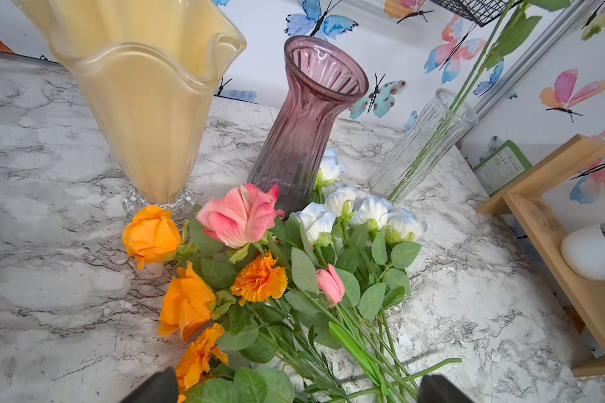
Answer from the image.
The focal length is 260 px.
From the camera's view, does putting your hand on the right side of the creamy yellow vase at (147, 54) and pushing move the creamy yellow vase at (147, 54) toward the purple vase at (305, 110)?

no

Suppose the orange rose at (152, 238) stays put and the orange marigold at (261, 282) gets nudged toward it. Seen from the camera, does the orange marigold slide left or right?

left

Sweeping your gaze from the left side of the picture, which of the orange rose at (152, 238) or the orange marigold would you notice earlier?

the orange rose

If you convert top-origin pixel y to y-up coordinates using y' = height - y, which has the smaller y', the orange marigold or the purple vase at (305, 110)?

the orange marigold

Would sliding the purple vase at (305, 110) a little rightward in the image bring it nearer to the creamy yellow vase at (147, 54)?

no

